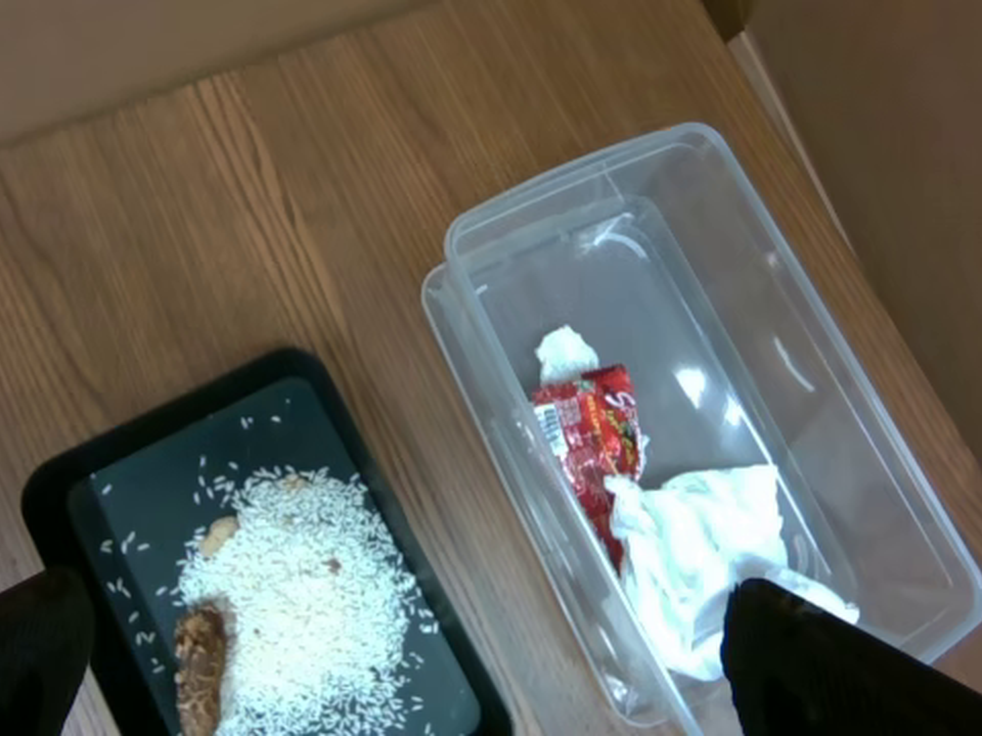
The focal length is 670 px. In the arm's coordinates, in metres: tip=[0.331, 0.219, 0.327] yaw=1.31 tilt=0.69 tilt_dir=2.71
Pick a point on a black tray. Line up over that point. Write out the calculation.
Black tray: pixel (138, 461)
Spot straight below the gripper: (331, 539)
Gap right in the image ≈ -0.120 m
Gap up in the image ≈ 0.045 m
Image right, in the arm's axes = (cos(yaw), sin(yaw)) = (cos(1.31), sin(1.31)) = (0.258, 0.966)
Image up, in the arm's axes = (-sin(yaw), cos(yaw)) = (-0.966, 0.258)
Move = gap right × image right + gap up × image up = -0.120 × (0.258, 0.966) + 0.045 × (-0.966, 0.258) = (-0.074, -0.104) m
Goal = tip + move = (0.331, 0.219) + (-0.074, -0.104) = (0.257, 0.115) m
Distance to move = √((-0.074)² + (-0.104)²) = 0.128 m
Lined up to begin with (within 0.02 m)? 0.128 ≥ 0.02, so no
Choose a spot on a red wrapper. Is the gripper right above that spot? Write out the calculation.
Red wrapper: pixel (584, 407)
Spot straight below the gripper: (331, 539)
Gap right in the image ≈ 0.149 m
Gap up in the image ≈ 0.081 m
Image right, in the arm's axes = (cos(yaw), sin(yaw)) = (cos(1.31), sin(1.31)) = (0.258, 0.966)
Image up, in the arm's axes = (-sin(yaw), cos(yaw)) = (-0.966, 0.258)
Move = gap right × image right + gap up × image up = 0.149 × (0.258, 0.966) + 0.081 × (-0.966, 0.258) = (-0.040, 0.165) m
Goal = tip + move = (0.331, 0.219) + (-0.040, 0.165) = (0.291, 0.384) m
Distance to move = √((-0.040)² + 0.165²) = 0.170 m
Lined up (within 0.02 m)? 0.170 ≥ 0.02, so no
